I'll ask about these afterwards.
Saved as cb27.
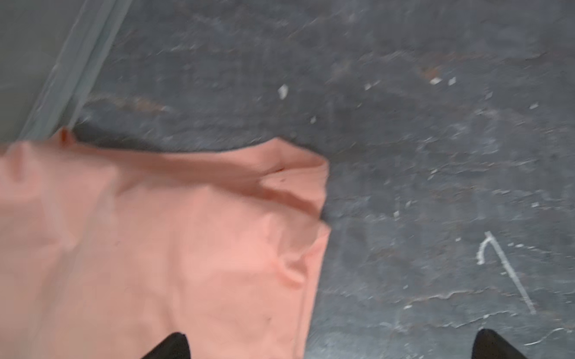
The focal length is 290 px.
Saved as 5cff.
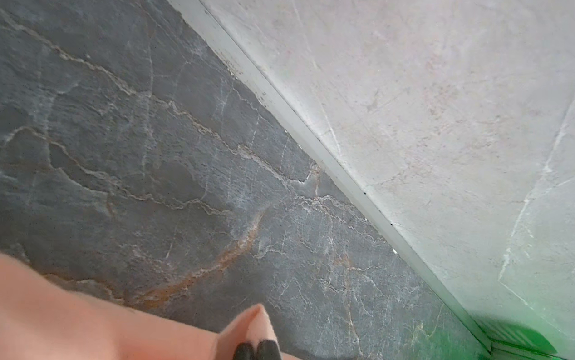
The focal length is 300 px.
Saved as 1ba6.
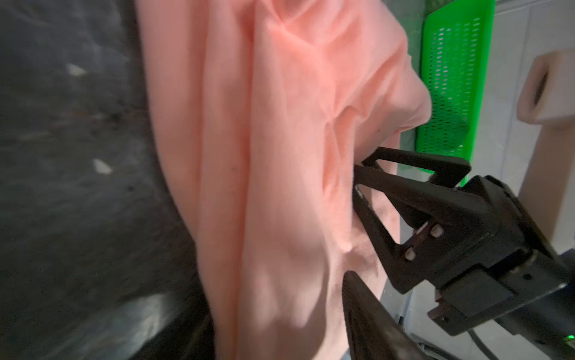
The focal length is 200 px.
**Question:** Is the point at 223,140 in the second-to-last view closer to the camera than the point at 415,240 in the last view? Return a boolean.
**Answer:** false

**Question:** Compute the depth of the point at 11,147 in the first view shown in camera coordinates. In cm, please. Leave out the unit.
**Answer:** 22.8

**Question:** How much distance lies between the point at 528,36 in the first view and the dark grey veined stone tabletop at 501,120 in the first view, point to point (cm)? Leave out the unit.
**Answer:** 7.7

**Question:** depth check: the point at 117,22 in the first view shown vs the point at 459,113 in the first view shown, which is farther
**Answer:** point at 117,22 in the first view shown

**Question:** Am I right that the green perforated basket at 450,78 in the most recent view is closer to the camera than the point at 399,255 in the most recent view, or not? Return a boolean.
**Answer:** false

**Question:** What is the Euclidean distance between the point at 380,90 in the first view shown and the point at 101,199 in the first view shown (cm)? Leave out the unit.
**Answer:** 22.1

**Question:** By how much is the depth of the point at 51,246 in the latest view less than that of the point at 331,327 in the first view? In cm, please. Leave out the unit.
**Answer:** 16.8

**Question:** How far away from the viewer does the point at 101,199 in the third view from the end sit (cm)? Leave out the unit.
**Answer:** 21.9

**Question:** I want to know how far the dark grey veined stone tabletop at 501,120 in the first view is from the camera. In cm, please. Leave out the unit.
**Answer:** 22.2

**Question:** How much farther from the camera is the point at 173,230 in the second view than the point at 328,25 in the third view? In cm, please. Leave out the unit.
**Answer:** 5.3

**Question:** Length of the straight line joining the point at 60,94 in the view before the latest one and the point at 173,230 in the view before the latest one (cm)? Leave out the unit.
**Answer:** 6.4

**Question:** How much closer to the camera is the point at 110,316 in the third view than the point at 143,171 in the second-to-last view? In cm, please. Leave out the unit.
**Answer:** 5.6

